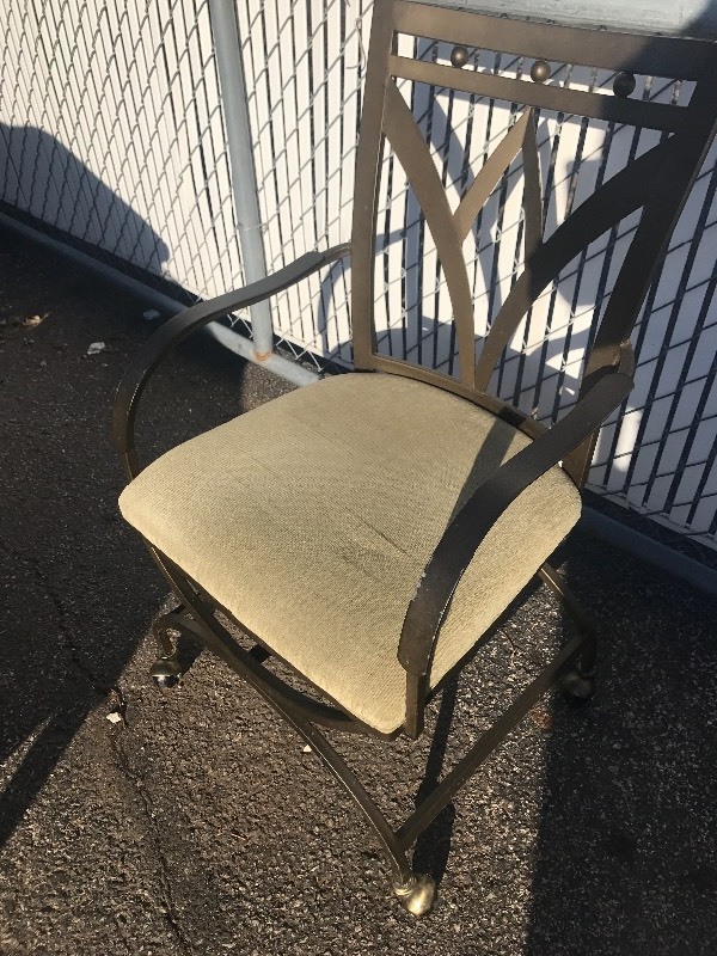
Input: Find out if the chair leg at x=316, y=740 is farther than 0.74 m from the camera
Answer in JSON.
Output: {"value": true}
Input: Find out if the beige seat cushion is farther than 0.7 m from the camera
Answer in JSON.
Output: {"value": true}
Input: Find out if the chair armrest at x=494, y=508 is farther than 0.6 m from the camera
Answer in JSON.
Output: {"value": true}
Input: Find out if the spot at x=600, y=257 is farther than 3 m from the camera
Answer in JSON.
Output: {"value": false}
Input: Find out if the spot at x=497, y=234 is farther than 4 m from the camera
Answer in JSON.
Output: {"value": false}
